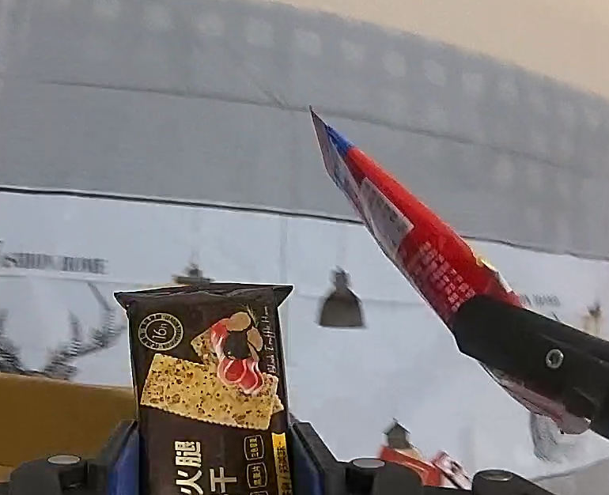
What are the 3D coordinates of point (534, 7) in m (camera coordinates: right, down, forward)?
(0.361, -0.372, 0.813)

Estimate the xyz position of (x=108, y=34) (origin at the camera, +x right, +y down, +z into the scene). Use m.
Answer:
(-0.203, -0.233, 0.583)

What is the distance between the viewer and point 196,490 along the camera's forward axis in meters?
0.128

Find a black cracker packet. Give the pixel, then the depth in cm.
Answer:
[212,390], 14.4 cm

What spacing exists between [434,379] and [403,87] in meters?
0.347

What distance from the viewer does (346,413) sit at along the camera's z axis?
0.591 meters

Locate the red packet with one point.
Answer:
(402,220)

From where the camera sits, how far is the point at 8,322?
491 mm

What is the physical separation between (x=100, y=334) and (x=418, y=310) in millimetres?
349

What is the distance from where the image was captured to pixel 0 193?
517 mm

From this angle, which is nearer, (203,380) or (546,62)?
(203,380)

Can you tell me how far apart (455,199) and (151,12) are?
0.419 meters

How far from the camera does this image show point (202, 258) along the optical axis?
58.1 cm

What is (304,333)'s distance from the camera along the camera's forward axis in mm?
600

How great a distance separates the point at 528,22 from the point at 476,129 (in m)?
0.245

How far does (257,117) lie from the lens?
2.066 feet

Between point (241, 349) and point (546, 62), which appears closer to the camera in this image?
point (241, 349)

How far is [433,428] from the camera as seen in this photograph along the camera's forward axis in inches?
24.64

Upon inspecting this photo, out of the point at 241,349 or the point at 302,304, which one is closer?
the point at 241,349
